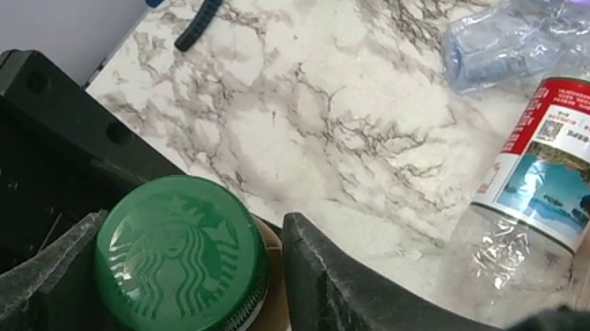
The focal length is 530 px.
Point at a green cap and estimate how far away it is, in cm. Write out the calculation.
Pixel: (182, 261)
Endpoints: (119, 203), (245, 328)
Size in pixels = sqrt((245 - 119)^2 + (328 - 203)^2) = 177 px
Physical size ≈ 4.1 cm
Depth = focal length * physical size / size in pixels = 530 * 4.1 / 177 = 12.3 cm
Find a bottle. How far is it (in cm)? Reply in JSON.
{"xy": [583, 126], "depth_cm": 29.6}
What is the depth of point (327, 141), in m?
0.461
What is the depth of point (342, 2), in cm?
50.7
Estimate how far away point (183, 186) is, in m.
0.127
